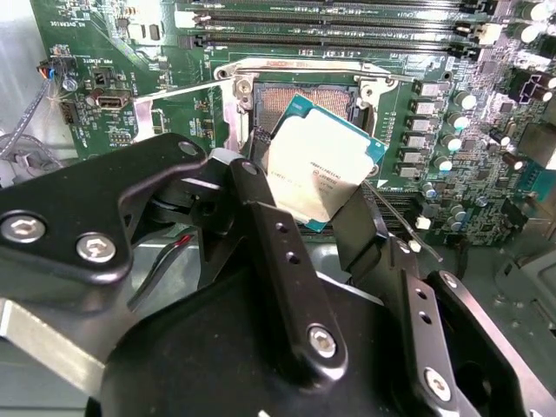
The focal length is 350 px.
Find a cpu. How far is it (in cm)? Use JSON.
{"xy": [323, 165], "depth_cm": 14.6}
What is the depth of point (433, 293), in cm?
10.0
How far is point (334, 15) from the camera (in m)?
0.17
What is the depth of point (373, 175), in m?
0.23
